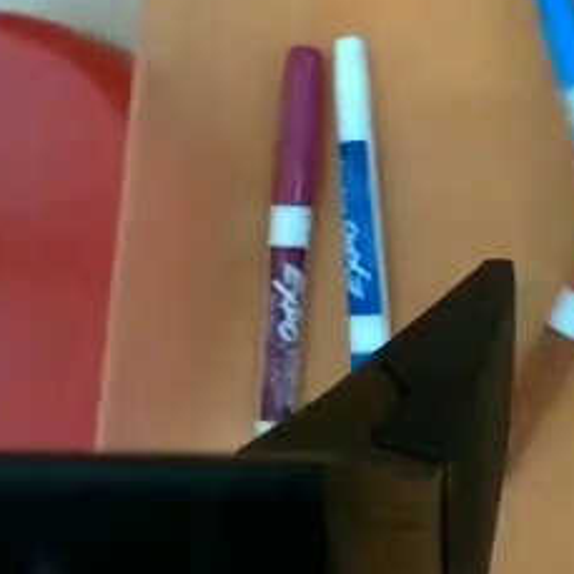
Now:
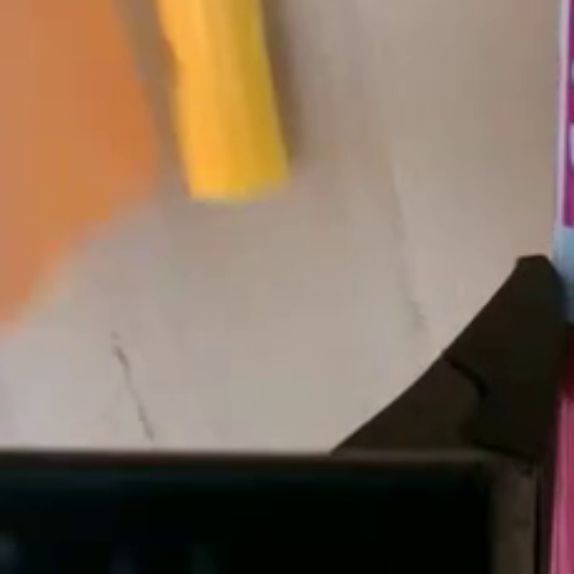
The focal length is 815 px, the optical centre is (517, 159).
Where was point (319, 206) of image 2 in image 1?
out of view
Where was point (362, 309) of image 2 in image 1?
out of view
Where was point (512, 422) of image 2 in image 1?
on the gripper
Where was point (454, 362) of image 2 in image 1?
on the gripper
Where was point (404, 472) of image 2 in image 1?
on the gripper
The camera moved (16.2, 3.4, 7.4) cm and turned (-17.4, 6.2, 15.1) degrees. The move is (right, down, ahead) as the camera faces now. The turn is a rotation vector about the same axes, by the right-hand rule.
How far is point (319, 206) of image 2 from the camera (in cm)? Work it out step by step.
In image 1: out of view, so can't triangulate
Depth by eye ≈ 16.1 cm
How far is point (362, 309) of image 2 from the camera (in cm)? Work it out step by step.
In image 1: out of view, so can't triangulate
Depth by eye ≈ 16.5 cm
